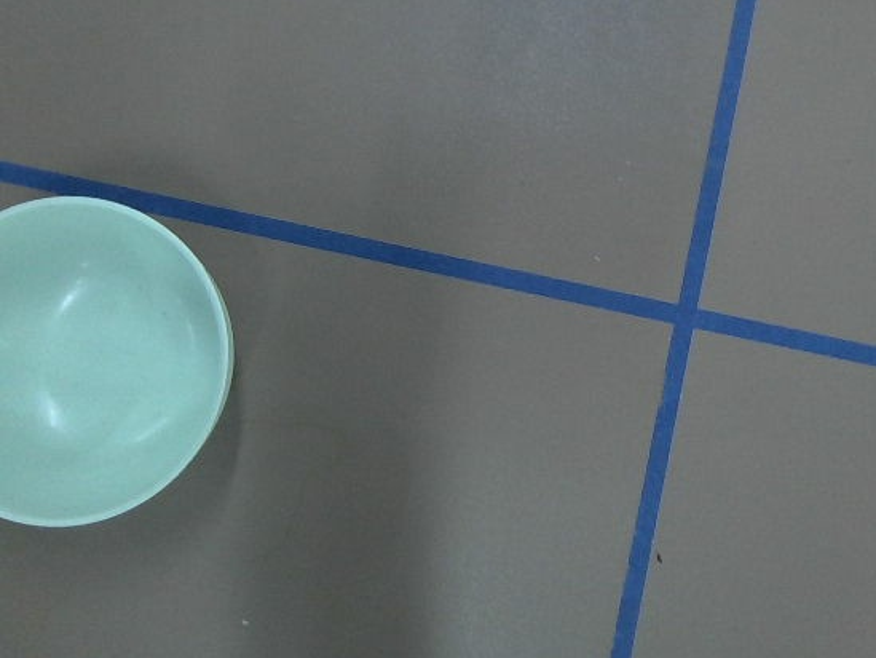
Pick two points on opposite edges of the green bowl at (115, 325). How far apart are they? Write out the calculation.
Physical span ≈ 12.8 cm
Opposite edges: (116, 203), (116, 515)
Apparent span = 515 - 203 = 312 px
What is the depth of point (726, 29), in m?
0.380
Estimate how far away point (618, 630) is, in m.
0.360
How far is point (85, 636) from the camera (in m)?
0.351
